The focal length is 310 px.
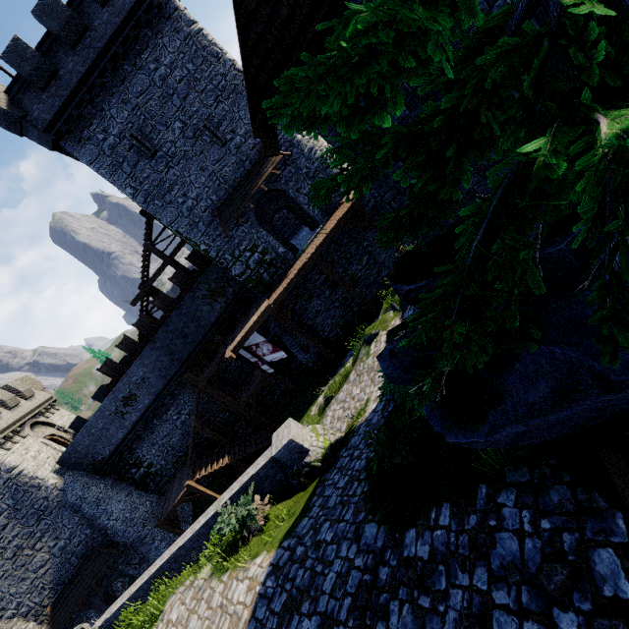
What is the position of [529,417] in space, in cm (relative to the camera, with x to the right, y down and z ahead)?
(224, 107, 328)

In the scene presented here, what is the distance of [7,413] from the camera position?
22.4 metres

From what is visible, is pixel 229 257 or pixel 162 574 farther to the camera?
pixel 229 257

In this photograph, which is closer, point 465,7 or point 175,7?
point 465,7

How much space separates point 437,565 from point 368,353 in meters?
9.45

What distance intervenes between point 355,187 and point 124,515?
88.4 ft

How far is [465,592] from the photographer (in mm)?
4230

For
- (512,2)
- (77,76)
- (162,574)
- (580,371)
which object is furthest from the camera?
(77,76)

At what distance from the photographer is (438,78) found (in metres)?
2.73

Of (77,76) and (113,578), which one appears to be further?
(113,578)

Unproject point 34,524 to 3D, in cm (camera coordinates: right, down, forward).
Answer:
(-1780, 1335, 2002)

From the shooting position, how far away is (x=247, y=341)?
749 inches

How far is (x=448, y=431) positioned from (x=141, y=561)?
27986 mm

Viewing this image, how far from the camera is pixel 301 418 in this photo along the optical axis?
19734 mm

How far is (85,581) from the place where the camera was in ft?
67.4

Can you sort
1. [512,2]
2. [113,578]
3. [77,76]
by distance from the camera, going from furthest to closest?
[113,578] > [77,76] > [512,2]

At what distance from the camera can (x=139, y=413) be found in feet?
73.7

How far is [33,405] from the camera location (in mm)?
25156

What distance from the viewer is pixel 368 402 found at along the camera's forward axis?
11969mm

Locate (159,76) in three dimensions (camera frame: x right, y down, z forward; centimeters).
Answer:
(-841, -1295, 1709)

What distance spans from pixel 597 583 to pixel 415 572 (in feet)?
7.77

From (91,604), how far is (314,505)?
2439 centimetres

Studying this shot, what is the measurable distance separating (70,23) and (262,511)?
23.4 meters
